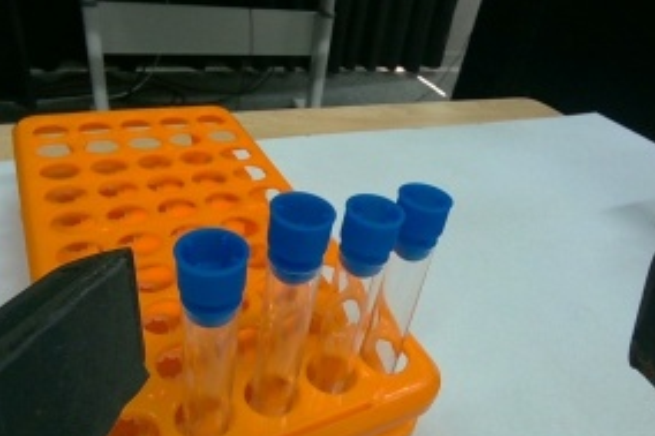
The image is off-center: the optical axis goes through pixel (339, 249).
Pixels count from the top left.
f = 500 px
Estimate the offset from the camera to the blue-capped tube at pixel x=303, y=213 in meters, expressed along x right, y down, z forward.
(-0.009, -0.009, 0.125)
